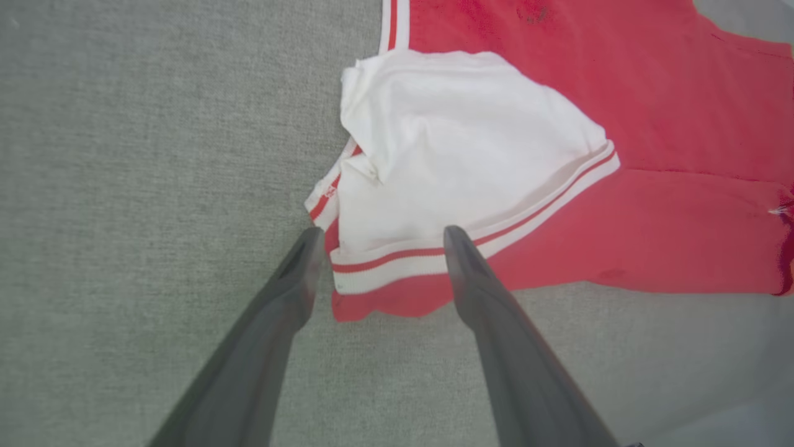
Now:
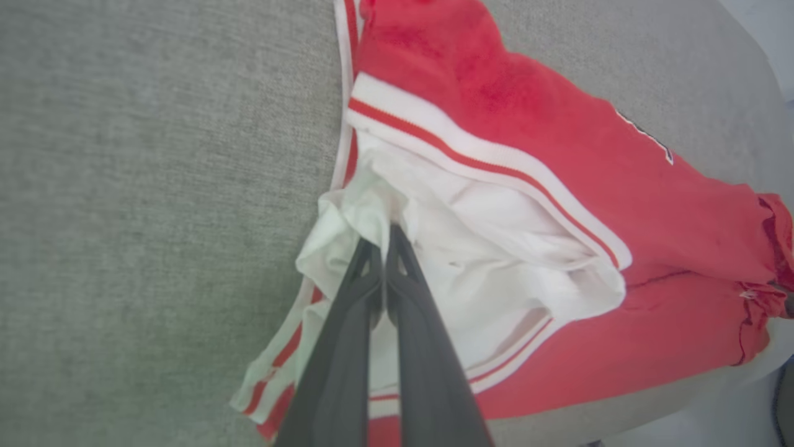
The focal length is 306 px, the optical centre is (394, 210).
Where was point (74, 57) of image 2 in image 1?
[162, 224]
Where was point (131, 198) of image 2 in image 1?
[214, 319]
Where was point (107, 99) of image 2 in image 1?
[190, 251]
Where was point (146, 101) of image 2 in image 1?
[216, 248]
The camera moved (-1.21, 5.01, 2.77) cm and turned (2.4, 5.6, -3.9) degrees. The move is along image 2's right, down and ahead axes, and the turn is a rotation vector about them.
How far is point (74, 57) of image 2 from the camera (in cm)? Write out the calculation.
In image 1: (162, 224)
Lens distortion: too large to triangulate
Estimated depth ≈ 8.7 cm
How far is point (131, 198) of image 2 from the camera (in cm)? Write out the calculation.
In image 1: (214, 319)
Lens distortion: small
Corrected for the turn = (214, 319) rotated by (-2.4, -5.6, 3.9) degrees = (159, 327)
Shift in y = 327 − 198 = 129 px
Pixels from centre = 327 − 210 = 117 px
Depth = (focal length × move down − pixels from centre × move ahead) ÷ shift = (306 × 5.01 − 117 × 2.77) ÷ 129 = (1533.06 − 324.09) ÷ 129 = 1208.97 ÷ 129 = 9.4 cm
